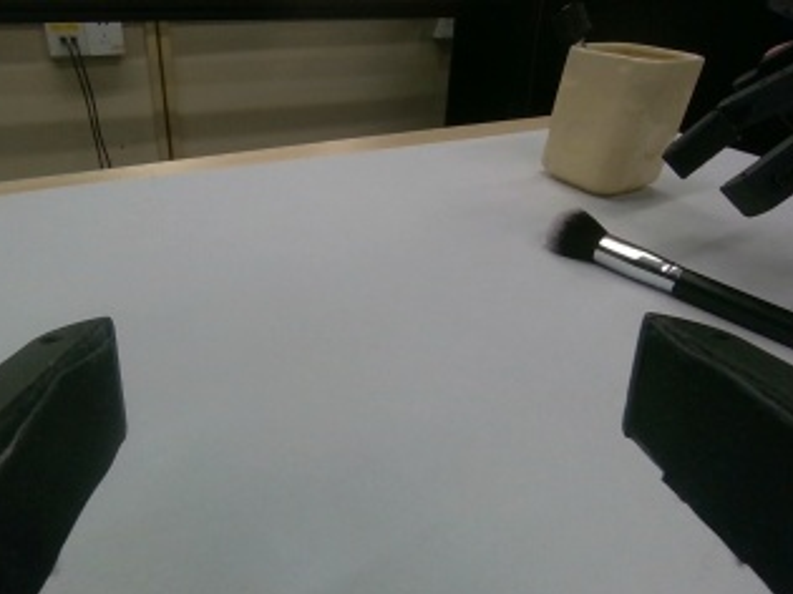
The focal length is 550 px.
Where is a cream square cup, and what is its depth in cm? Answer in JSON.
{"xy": [625, 91], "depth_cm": 41.4}
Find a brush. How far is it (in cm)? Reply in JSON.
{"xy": [580, 240], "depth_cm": 35.9}
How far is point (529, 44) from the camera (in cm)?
124.7
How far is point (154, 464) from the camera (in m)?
0.214
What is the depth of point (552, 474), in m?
0.217
